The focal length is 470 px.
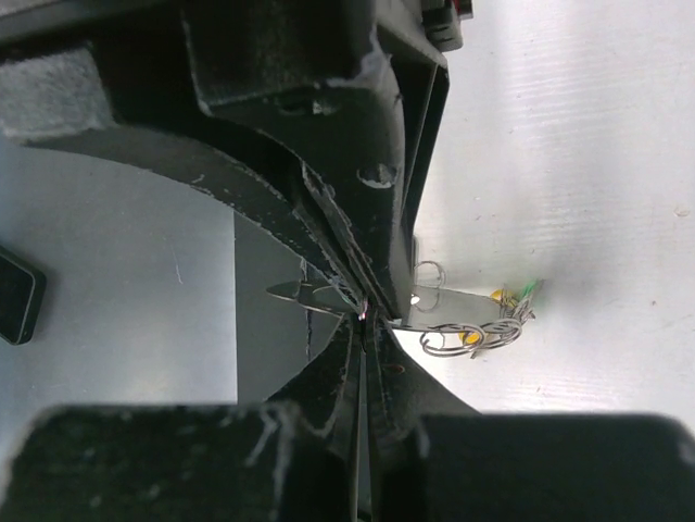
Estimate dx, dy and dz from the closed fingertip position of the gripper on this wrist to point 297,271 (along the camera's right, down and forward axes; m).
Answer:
(-0.045, -0.011, 0.222)

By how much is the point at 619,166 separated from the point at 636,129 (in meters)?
0.024

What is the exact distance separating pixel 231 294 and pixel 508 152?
0.797 feet

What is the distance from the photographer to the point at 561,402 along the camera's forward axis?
292 mm

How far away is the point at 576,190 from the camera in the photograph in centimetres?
28.9

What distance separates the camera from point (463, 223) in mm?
318

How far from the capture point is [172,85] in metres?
0.068

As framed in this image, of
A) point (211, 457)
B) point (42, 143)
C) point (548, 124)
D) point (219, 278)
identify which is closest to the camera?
point (211, 457)

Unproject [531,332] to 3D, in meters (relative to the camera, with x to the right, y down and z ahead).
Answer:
(0.120, 0.046, 0.300)

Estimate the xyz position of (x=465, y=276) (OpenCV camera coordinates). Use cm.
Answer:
(8.1, 1.1, 31.7)

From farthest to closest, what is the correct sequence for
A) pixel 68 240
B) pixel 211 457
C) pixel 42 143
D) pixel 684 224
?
1. pixel 68 240
2. pixel 684 224
3. pixel 42 143
4. pixel 211 457

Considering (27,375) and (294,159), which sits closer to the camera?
(294,159)

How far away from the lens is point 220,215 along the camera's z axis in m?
0.400

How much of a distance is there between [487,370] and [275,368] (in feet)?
0.546

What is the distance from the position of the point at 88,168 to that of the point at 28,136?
1.494 ft

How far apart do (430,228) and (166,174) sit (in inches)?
9.99

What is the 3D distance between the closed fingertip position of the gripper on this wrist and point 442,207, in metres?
0.193

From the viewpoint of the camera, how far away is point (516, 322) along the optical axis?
298 millimetres

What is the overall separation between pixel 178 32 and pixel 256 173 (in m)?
0.032

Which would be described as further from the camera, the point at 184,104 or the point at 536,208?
the point at 536,208

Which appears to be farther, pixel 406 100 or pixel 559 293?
pixel 559 293

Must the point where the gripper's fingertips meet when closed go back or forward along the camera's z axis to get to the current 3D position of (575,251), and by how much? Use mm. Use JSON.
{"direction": "forward", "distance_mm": 140}

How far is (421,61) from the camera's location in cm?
10.7

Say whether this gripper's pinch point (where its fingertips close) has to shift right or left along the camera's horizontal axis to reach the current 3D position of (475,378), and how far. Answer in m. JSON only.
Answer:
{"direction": "right", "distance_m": 0.081}

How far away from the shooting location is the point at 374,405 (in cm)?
7.7

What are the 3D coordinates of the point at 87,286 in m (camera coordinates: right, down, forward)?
(-0.252, 0.025, 0.464)

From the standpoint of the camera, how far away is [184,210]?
416 mm
